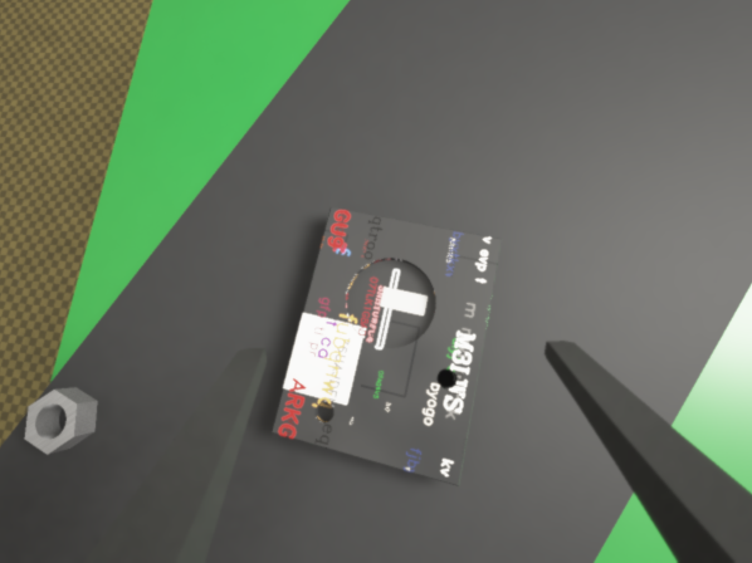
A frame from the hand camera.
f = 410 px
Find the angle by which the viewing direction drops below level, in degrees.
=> 79
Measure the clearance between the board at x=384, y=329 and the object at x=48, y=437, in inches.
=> 3.8
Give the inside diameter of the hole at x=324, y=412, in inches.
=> 0.3
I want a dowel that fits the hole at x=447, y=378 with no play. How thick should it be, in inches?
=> 0.3
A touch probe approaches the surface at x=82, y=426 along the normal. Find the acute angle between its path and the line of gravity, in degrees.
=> 89
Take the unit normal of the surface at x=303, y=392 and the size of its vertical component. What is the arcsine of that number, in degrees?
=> 90
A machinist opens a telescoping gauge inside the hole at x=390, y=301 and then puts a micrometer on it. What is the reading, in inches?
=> 1.6
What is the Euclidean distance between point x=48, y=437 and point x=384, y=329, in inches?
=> 6.7
